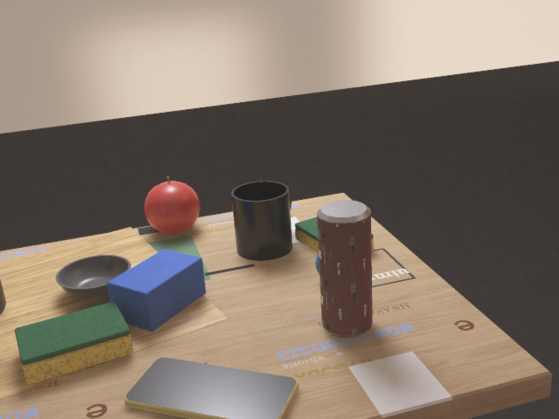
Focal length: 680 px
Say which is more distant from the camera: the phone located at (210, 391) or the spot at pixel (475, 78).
The spot at pixel (475, 78).
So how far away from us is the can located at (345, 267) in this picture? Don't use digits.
Six hundred fifty-eight millimetres.
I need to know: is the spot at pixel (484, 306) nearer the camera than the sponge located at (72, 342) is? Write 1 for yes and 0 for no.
0
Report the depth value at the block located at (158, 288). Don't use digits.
Seven hundred twenty-two millimetres.
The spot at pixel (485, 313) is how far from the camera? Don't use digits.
Two thousand two hundred seventy-six millimetres.
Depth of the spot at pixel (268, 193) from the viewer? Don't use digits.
Nine hundred nine millimetres.
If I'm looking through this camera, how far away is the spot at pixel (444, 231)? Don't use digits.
Two thousand nine hundred millimetres.
